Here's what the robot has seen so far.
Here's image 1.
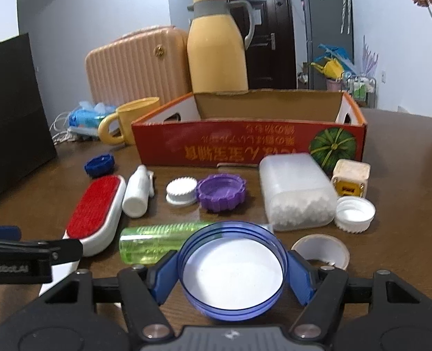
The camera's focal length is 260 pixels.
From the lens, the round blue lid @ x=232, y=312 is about 11 cm away.
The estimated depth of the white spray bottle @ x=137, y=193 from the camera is 28 cm.
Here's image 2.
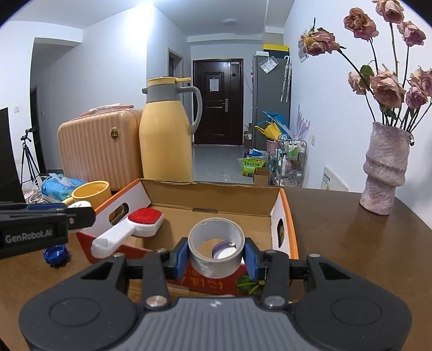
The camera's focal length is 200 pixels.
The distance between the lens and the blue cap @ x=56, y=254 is 27 cm.
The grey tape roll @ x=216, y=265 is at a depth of 12 cm.
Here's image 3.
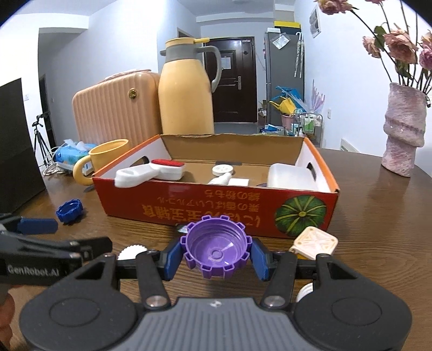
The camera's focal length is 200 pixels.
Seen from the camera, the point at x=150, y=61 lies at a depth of 219 cm.
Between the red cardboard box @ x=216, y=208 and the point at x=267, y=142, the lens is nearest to the red cardboard box @ x=216, y=208.
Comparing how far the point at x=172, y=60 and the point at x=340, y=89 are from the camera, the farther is the point at x=340, y=89.
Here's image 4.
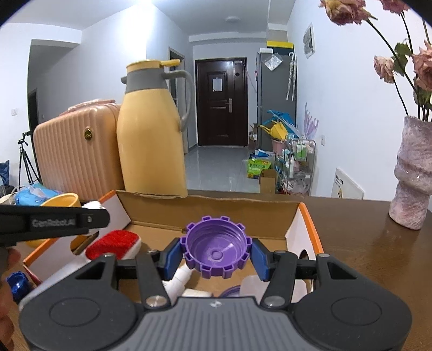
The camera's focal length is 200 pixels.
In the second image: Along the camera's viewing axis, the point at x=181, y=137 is 48 cm out.
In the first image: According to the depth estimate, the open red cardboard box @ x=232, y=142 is 33 cm from the camera.
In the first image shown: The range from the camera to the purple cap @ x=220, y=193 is 28 cm.
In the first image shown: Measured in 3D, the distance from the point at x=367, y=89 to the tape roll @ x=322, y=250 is 200 cm.
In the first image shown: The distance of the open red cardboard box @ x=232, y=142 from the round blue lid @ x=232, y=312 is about 24 cm.
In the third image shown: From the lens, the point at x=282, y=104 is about 232 cm away.
